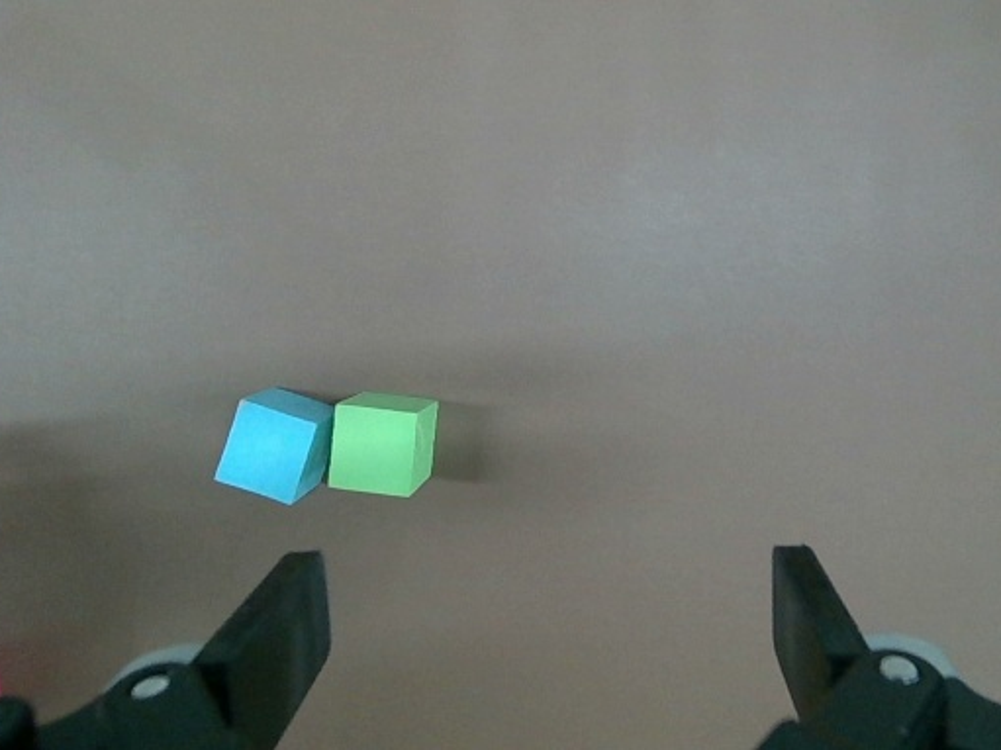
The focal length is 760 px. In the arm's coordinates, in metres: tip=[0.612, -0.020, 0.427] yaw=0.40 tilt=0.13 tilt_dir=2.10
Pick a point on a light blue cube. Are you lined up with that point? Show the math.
Light blue cube: pixel (277, 451)
Going straight down, the gripper lands at: (592, 364)
Gap right in the image ≈ -0.222 m
Gap up in the image ≈ -0.054 m
Image right, in the arm's axes = (cos(yaw), sin(yaw)) = (cos(0.40), sin(0.40)) = (0.921, 0.389)
Image up, in the arm's axes = (-sin(yaw), cos(yaw)) = (-0.389, 0.921)
Move = gap right × image right + gap up × image up = -0.222 × (0.921, 0.389) + (-0.054) × (-0.389, 0.921) = (-0.183, -0.136) m
New position = tip + move = (0.612, -0.020) + (-0.183, -0.136) = (0.429, -0.156) m
Distance to move = √((-0.183)² + (-0.136)²) = 0.228 m
Lined up (within 0.02 m)? 0.228 ≥ 0.02, so no
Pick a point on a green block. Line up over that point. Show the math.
Green block: pixel (382, 431)
Going straight down, the gripper lands at: (592, 364)
Gap right in the image ≈ -0.146 m
Gap up in the image ≈ -0.039 m
Image right, in the arm's axes = (cos(yaw), sin(yaw)) = (cos(0.40), sin(0.40)) = (0.921, 0.389)
Image up, in the arm's axes = (-sin(yaw), cos(yaw)) = (-0.389, 0.921)
Move = gap right × image right + gap up × image up = -0.146 × (0.921, 0.389) + (-0.039) × (-0.389, 0.921) = (-0.119, -0.093) m
New position = tip + move = (0.612, -0.020) + (-0.119, -0.093) = (0.493, -0.113) m
Distance to move = √((-0.119)² + (-0.093)²) = 0.151 m
Lined up already (within 0.02 m)? 0.151 ≥ 0.02, so no
